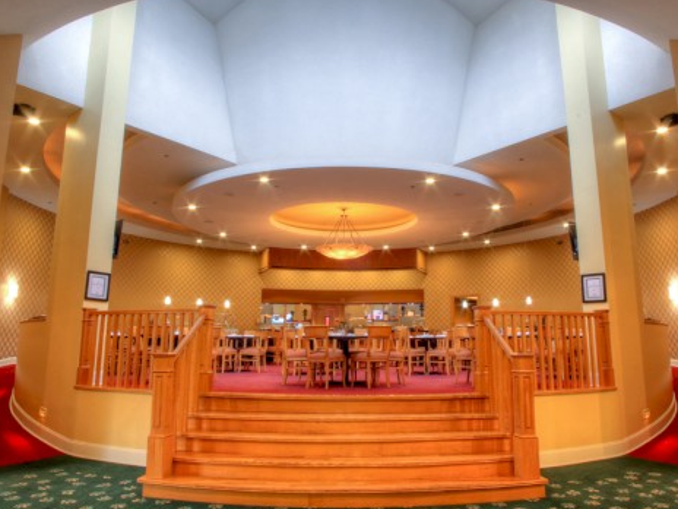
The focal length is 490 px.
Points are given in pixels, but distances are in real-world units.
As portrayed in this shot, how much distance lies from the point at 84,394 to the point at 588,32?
838 cm

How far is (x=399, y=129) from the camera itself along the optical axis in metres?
8.80

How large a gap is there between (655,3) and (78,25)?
7.14 meters

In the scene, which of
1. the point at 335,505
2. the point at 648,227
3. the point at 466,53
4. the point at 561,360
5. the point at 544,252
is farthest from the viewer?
the point at 544,252

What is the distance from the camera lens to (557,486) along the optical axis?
15.3ft

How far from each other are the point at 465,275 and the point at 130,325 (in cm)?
1244

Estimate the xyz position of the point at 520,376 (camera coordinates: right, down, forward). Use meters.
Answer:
(1.73, 1.16, 4.70)

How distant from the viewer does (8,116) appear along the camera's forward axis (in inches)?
206

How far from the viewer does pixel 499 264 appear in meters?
15.9

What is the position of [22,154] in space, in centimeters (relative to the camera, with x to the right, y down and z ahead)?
(-559, -177, 872)

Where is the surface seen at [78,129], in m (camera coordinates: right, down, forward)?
(-3.62, -1.74, 6.86)

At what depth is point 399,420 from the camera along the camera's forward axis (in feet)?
17.0

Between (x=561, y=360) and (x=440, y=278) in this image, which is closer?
(x=561, y=360)

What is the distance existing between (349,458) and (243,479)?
1.01m

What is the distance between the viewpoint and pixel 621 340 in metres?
6.18

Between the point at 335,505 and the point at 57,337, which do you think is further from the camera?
the point at 57,337

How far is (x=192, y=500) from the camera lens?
4.22 metres

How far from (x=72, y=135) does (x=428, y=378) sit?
7203mm

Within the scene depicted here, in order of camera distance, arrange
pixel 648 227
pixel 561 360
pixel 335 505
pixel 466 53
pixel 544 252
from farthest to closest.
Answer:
pixel 544 252
pixel 648 227
pixel 466 53
pixel 561 360
pixel 335 505

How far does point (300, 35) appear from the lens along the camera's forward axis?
839 centimetres

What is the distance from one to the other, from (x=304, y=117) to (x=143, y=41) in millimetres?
2834

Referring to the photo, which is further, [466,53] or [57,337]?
[466,53]

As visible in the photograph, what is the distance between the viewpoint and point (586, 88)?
22.9ft
